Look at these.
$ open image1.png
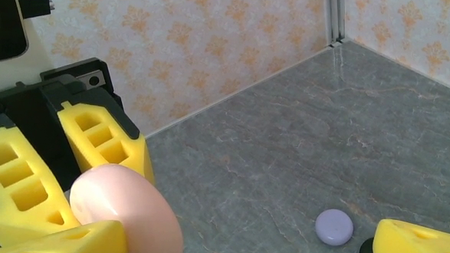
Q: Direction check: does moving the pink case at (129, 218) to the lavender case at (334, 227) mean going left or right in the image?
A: right
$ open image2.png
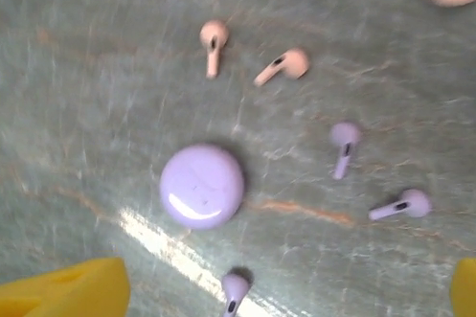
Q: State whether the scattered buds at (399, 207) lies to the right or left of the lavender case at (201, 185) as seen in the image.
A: right
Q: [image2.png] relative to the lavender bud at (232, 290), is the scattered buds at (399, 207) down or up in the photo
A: up
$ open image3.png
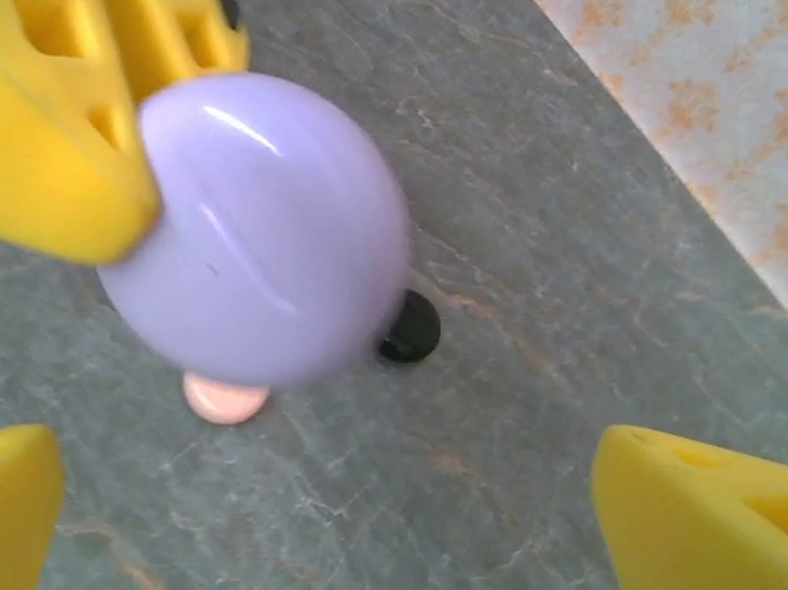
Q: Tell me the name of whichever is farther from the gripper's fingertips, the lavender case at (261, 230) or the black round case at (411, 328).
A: the black round case
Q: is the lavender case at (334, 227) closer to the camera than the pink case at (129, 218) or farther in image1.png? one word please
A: farther
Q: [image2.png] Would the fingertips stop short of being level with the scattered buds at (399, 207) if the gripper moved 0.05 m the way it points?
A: yep
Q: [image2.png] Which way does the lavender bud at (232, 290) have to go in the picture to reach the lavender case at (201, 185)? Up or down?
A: up
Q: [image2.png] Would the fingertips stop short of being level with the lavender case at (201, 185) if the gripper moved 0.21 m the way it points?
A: nope
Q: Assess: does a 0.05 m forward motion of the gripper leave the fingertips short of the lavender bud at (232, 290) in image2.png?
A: yep
